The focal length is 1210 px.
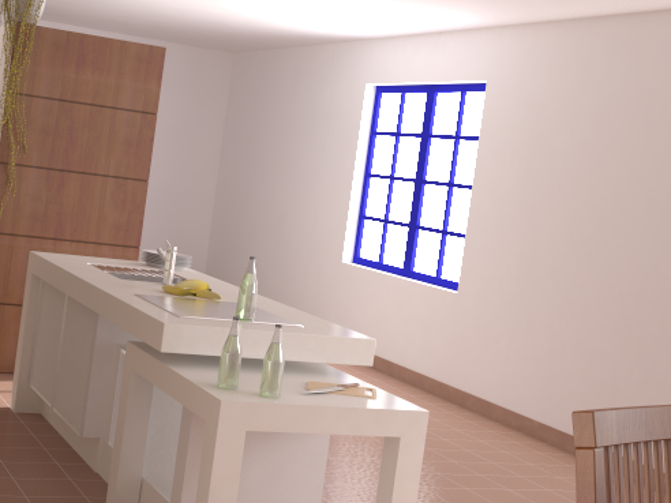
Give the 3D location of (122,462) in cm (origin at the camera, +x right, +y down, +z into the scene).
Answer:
(-80, 79, 451)

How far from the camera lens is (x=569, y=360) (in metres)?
7.08

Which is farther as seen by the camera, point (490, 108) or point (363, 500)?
point (490, 108)

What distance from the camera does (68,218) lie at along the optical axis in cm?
694

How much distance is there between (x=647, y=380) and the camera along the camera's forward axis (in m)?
6.50

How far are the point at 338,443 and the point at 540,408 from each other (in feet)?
4.98

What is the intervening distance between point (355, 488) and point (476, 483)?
29.3 inches

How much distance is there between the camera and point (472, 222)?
810 centimetres

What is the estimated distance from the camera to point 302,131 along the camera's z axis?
1061cm

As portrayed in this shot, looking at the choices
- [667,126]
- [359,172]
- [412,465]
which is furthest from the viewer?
[359,172]

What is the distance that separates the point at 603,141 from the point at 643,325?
1106 millimetres

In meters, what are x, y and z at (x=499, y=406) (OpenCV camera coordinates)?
(1.01, 0.96, 7.62)

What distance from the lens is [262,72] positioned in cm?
1154

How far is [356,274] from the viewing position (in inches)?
373

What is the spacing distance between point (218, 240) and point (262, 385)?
27.4 feet

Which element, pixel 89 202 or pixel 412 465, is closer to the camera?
pixel 412 465

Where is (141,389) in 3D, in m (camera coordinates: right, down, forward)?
(-0.73, 0.52, 4.52)

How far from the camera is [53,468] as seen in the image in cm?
505

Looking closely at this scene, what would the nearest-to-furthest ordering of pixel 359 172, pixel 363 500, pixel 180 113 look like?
pixel 363 500 < pixel 359 172 < pixel 180 113

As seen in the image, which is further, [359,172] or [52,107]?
[359,172]

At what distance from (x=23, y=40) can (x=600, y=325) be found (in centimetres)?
360

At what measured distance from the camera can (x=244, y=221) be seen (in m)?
11.6

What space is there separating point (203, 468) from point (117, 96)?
3.69 m
